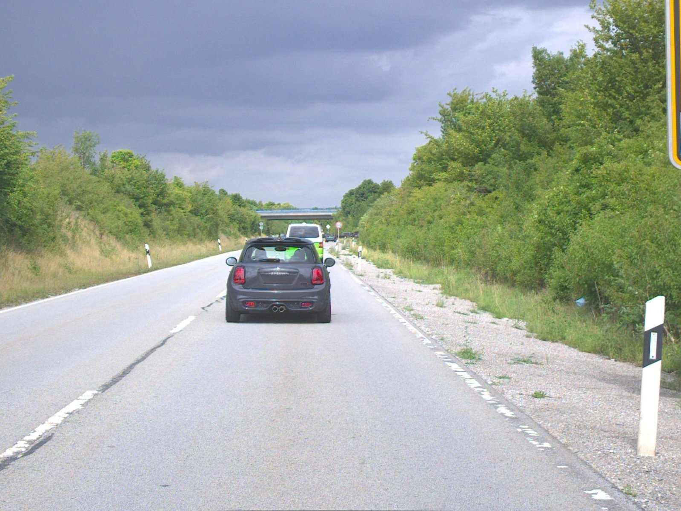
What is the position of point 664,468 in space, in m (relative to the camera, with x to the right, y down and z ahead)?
(2.10, 1.37, 9.50)

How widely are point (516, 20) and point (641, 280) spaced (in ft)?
29.2

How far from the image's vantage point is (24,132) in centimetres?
4799

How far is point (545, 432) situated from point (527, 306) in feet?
68.7

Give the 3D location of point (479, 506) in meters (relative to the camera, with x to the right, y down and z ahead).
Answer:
(0.77, 1.38, 8.08)

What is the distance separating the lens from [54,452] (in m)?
9.86

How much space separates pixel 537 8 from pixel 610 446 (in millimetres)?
4147

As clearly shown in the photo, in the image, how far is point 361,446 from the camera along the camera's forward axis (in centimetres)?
1023

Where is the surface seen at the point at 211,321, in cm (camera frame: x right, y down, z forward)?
(-213, 108, 2404)

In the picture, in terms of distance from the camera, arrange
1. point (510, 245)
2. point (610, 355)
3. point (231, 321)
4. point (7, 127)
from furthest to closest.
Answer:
point (7, 127)
point (510, 245)
point (231, 321)
point (610, 355)

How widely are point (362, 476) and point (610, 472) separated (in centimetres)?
165

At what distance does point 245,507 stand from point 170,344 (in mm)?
11419

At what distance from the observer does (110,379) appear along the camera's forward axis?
14591 mm

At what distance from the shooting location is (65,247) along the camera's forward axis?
58.7m

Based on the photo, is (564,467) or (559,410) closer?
(564,467)

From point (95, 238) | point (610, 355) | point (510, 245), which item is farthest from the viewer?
point (95, 238)

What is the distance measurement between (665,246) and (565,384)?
711cm

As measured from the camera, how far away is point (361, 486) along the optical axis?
8.67 m

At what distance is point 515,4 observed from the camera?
41.8 feet

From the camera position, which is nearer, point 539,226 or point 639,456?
point 639,456

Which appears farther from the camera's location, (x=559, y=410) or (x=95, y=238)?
(x=95, y=238)

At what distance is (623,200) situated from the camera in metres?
30.0

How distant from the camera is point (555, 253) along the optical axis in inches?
1323
